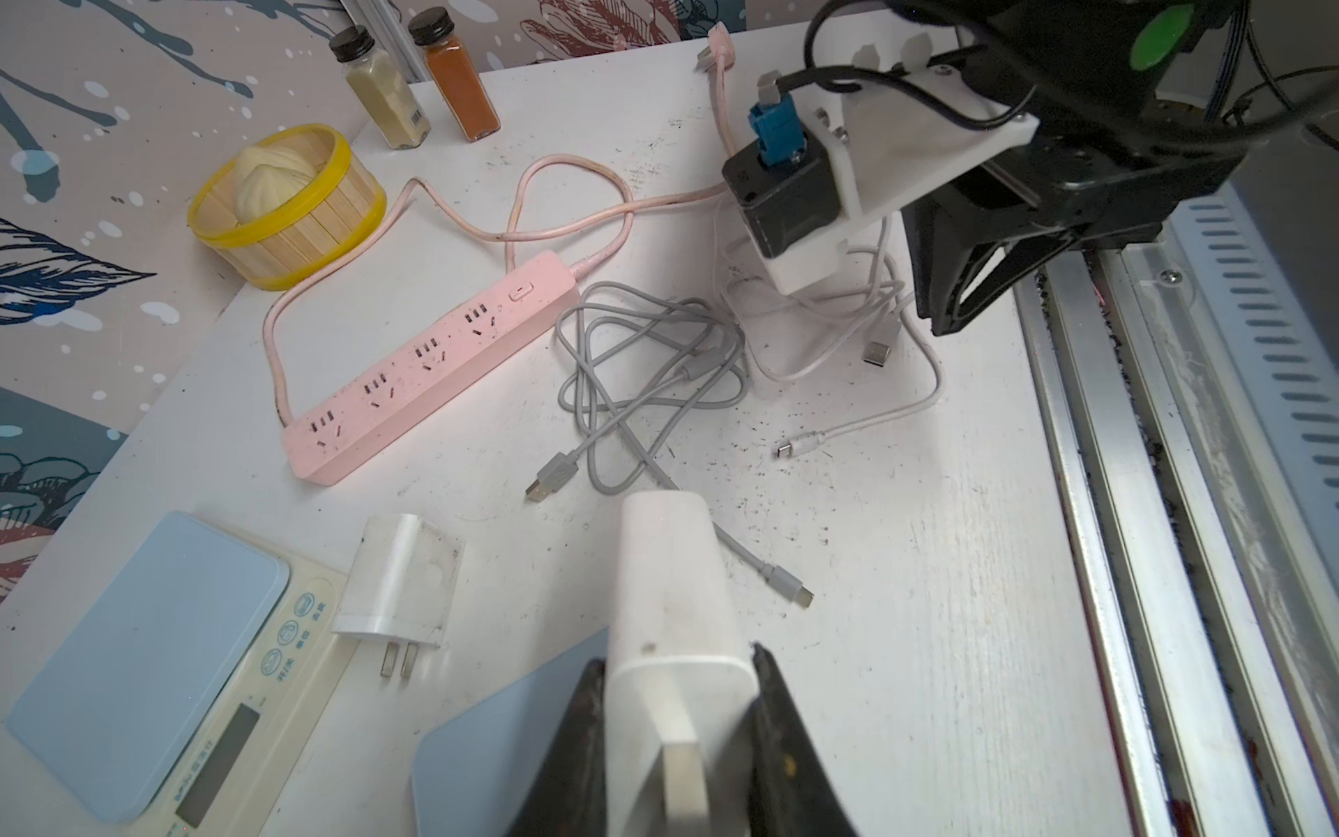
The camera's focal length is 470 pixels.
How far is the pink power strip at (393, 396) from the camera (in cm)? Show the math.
Real span ≈ 23.1 cm
Endpoints: (292, 468), (571, 272)
Span in pixels = √((571 - 292)² + (468 - 272)²) = 341 px
Depth = focal length × real span / span in pixels = 470 × 23.1 / 341 = 31.8 cm
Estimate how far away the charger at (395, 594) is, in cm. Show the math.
Real span ≈ 5.3 cm
Endpoints: (349, 578), (447, 612)
Span in pixels = √((447 - 349)² + (612 - 578)²) = 104 px
Depth = focal length × real span / span in pixels = 470 × 5.3 / 104 = 24.0 cm
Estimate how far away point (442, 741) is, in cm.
21.3
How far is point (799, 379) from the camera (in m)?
0.304
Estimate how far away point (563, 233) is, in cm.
40.2
